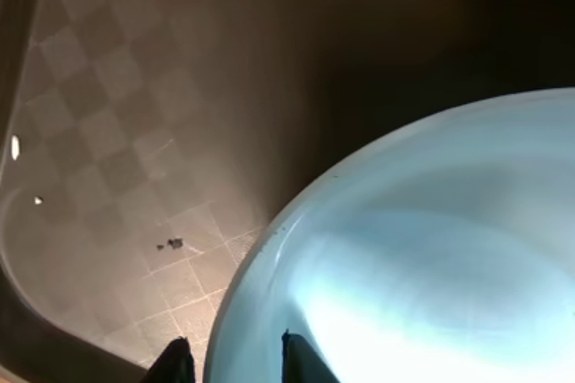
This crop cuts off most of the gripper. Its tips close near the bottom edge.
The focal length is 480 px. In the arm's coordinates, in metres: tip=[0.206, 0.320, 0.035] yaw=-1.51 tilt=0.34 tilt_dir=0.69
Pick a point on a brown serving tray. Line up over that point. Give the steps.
Brown serving tray: pixel (100, 116)
Where the gripper would land: (259, 299)
Gap right in the image ≈ -0.046 m
Gap up in the image ≈ 0.053 m
Image right, in the arm's axes = (cos(yaw), sin(yaw)) = (cos(-1.51), sin(-1.51)) = (0.061, -0.998)
Image up, in the arm's axes = (-sin(yaw), cos(yaw)) = (0.998, 0.061)
Move = gap right × image right + gap up × image up = -0.046 × (0.061, -0.998) + 0.053 × (0.998, 0.061) = (0.050, 0.049) m
Goal = tip + move = (0.206, 0.320) + (0.050, 0.049) = (0.256, 0.369) m
Distance to move = √(0.050² + 0.049²) = 0.070 m
Already lined up (within 0.02 m)? 0.070 ≥ 0.02, so no
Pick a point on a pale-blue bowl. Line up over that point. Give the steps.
Pale-blue bowl: pixel (467, 279)
Where the gripper would land: (259, 299)
Gap right in the image ≈ 0.052 m
Gap up in the image ≈ 0.014 m
Image right, in the arm's axes = (cos(yaw), sin(yaw)) = (cos(-1.51), sin(-1.51)) = (0.061, -0.998)
Image up, in the arm's axes = (-sin(yaw), cos(yaw)) = (0.998, 0.061)
Move = gap right × image right + gap up × image up = 0.052 × (0.061, -0.998) + 0.014 × (0.998, 0.061) = (0.017, -0.051) m
Goal = tip + move = (0.206, 0.320) + (0.017, -0.051) = (0.223, 0.269) m
Distance to move = √(0.017² + (-0.051)²) = 0.054 m
Already lined up (within 0.02 m)? 0.054 ≥ 0.02, so no
